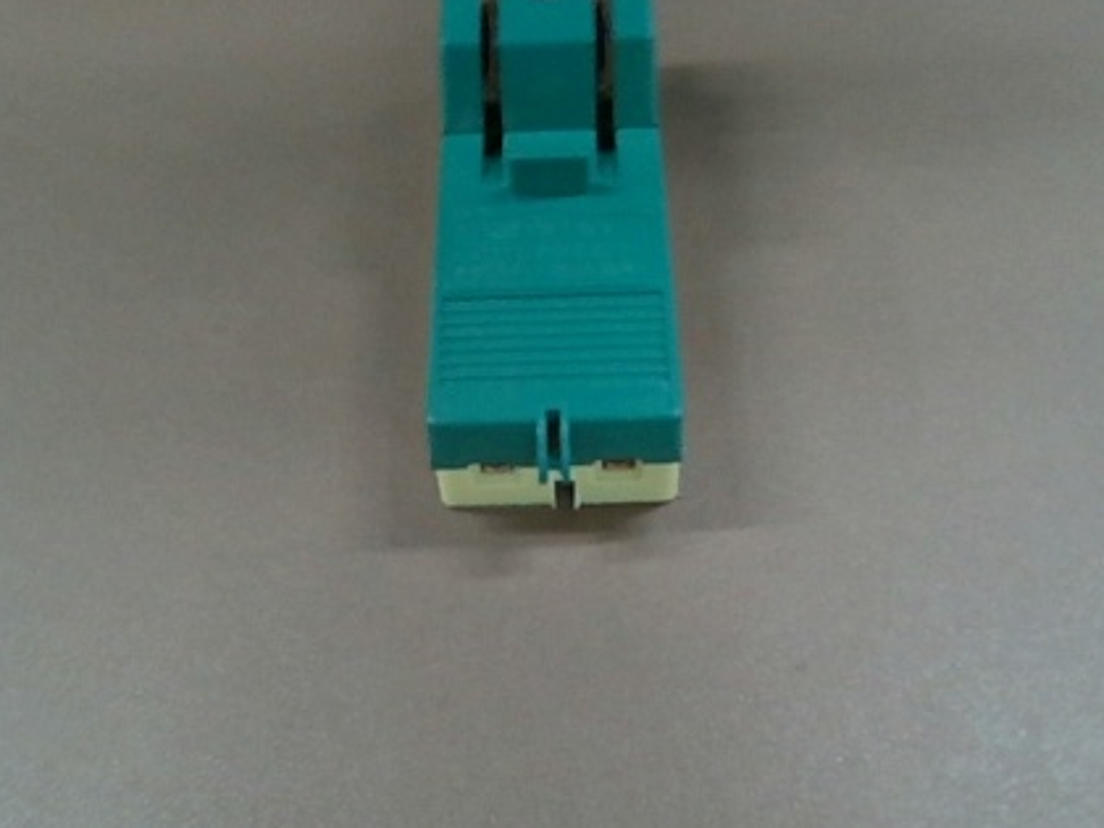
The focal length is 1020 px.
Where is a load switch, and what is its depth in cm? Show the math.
Pixel: (553, 287)
Edges: (437, 201), (666, 201)
Size in the image = 666 − 437 = 229 px
Real size ≈ 4.2 cm
Distance = focal length × real size ÷ size in the image = 1020 × 4.2 ÷ 229 = 18.7 cm
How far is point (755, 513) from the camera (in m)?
0.189
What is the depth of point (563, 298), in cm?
17.8
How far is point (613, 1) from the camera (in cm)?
19.1
